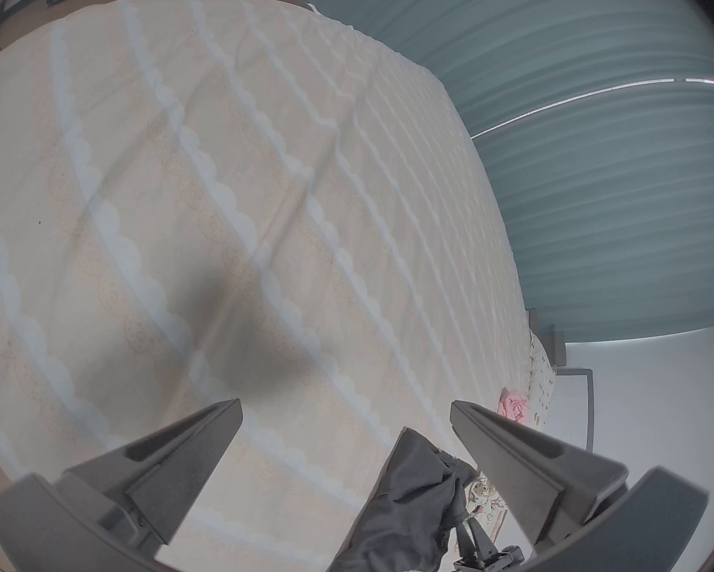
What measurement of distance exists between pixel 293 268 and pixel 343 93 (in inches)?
10.60

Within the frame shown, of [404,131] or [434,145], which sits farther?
[434,145]

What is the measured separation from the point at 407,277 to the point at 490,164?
1.356m

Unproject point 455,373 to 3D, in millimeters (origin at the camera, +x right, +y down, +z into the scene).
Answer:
(173, 149, 359)

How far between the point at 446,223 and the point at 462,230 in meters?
0.091

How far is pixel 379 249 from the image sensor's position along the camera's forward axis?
0.252 metres

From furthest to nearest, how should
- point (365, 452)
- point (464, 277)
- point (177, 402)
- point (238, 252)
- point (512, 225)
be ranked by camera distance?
point (512, 225), point (464, 277), point (365, 452), point (238, 252), point (177, 402)

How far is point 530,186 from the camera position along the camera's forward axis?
1098mm

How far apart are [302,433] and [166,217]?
7.34 inches

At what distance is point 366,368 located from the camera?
0.214m

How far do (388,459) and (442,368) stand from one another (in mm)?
160

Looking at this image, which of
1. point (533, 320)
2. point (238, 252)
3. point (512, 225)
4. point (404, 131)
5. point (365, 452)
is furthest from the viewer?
point (533, 320)

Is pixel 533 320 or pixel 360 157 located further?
pixel 533 320

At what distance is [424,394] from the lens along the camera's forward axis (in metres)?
0.283

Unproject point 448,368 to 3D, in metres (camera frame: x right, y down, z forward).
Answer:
(0.150, 0.133, 0.341)

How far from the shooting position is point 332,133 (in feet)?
0.741

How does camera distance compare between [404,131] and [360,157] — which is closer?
[360,157]

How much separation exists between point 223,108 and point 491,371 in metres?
0.713

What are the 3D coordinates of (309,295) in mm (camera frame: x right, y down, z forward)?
(-39, 8, 181)

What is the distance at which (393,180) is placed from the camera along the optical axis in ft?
0.980

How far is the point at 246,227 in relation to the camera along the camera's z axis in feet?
0.494

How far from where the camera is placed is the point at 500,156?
109.8cm

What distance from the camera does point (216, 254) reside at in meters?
0.133
